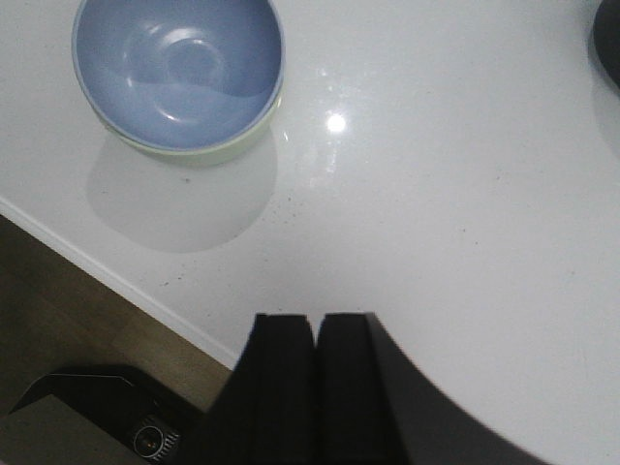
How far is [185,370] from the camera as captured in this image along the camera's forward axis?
1040 mm

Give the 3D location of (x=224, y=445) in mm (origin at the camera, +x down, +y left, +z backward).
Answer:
(34, 13, -74)

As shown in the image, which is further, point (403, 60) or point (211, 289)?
point (403, 60)

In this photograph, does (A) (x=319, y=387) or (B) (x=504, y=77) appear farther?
(B) (x=504, y=77)

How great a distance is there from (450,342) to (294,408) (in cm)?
26.7

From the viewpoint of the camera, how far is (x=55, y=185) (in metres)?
0.35

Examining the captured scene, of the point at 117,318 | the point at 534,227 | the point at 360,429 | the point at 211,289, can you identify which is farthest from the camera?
the point at 117,318

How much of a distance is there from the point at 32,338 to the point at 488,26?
3.544ft

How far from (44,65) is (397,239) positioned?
0.32m

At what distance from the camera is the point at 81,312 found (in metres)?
1.08

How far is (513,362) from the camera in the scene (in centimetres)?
32.1

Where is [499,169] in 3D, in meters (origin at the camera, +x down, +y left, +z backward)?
(-0.041, -0.149, -0.372)

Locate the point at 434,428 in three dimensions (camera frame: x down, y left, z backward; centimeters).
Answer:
(3.3, -2.0, -7.6)

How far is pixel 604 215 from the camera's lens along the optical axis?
36.2 centimetres

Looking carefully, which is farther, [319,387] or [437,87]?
[437,87]

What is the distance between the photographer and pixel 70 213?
347mm

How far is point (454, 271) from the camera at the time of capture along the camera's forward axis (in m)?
0.34

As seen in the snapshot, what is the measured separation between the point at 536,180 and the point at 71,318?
3.369ft

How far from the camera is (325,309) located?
0.33m

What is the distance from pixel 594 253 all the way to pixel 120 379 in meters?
0.93

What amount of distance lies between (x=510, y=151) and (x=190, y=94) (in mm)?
254

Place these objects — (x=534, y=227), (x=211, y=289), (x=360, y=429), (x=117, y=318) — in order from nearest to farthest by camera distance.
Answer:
(x=360, y=429)
(x=211, y=289)
(x=534, y=227)
(x=117, y=318)

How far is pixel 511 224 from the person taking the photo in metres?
0.36
